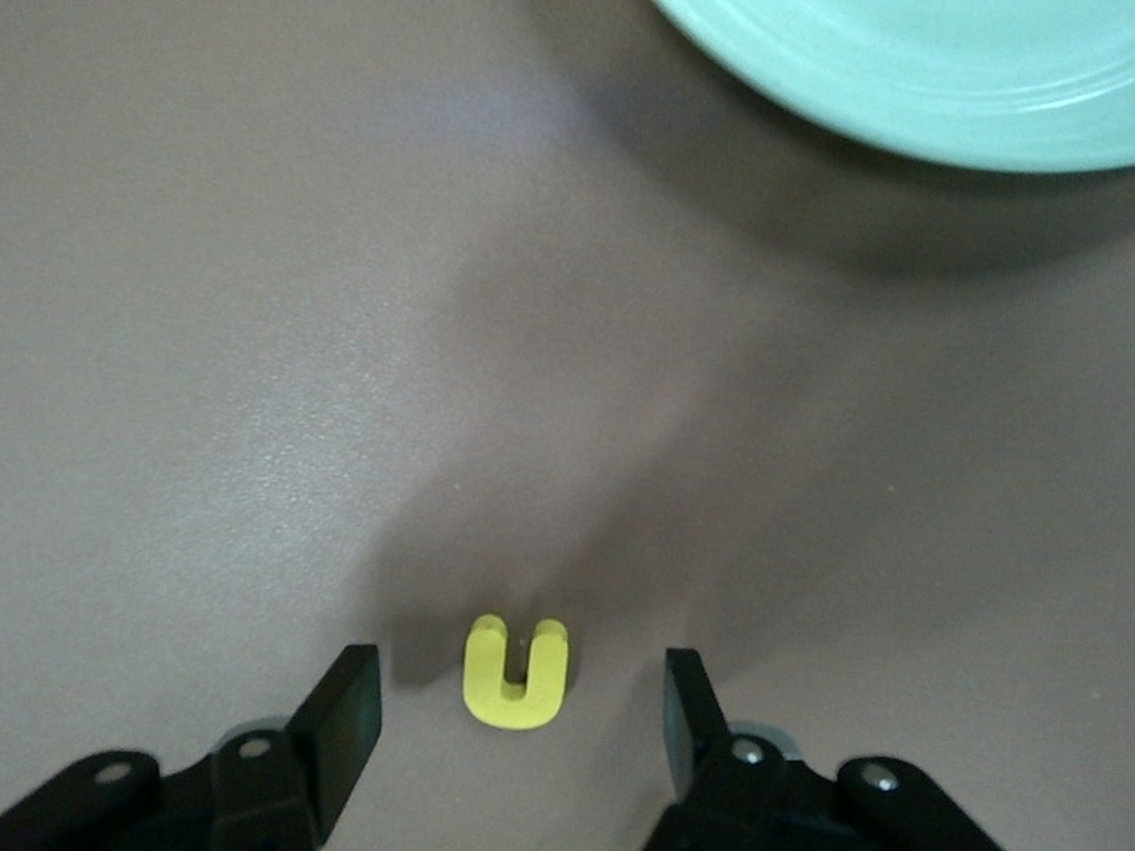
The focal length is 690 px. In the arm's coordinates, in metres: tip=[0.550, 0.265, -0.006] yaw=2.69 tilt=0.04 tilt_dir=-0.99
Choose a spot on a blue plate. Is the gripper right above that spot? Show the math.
Blue plate: at (979, 84)
Spot straight below the gripper: (526, 677)
Error right in the image ≈ 0.096 m
Error up in the image ≈ 0.131 m
Image right, in the arm's axes = (cos(yaw), sin(yaw)) = (cos(2.69), sin(2.69)) = (-0.900, 0.436)
Image up, in the arm's axes = (-sin(yaw), cos(yaw)) = (-0.436, -0.900)
Move = error right * image right + error up * image up = 0.096 * (-0.900, 0.436) + 0.131 * (-0.436, -0.900) = (-0.144, -0.076) m
Goal = tip + move = (0.550, 0.265) + (-0.144, -0.076) = (0.406, 0.189) m
Length of the move = sqrt((-0.144)^2 + (-0.076)^2) = 0.163 m
Lined up (within 0.02 m)? 0.163 >= 0.02, so no
